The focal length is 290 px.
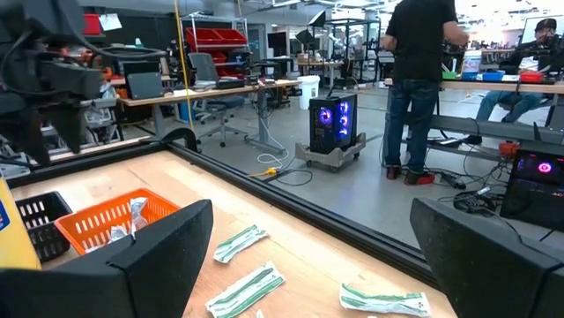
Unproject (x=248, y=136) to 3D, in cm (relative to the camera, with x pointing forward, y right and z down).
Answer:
(316.3, -36.6, -26.1)

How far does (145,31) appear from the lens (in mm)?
3435

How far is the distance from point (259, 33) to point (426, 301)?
14.439 ft

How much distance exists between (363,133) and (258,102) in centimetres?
104.6

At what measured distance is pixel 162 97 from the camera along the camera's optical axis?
77.46 inches

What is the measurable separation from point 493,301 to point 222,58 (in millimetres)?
3960

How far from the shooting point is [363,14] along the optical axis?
4.237 m

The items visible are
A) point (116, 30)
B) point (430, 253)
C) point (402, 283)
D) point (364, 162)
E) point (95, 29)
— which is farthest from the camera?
point (116, 30)

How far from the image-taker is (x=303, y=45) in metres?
4.002

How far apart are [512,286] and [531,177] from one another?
6.348 feet

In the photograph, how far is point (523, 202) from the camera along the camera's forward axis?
154.2 cm

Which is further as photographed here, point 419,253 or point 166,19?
point 166,19

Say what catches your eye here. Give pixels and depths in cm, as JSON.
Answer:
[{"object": "black tray", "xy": [34, 216], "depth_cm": 40.1}, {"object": "person", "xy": [419, 84], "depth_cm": 173.8}, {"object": "wooden bench", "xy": [221, 216], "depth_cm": 45.0}, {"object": "orange tray", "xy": [98, 223], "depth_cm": 37.0}]

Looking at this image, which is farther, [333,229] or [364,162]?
[364,162]

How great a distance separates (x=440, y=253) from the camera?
0.291ft

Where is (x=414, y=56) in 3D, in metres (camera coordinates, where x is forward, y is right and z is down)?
(1.687, 0.789, -0.613)

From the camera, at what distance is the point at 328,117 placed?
2.290m

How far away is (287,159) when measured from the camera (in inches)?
103.35
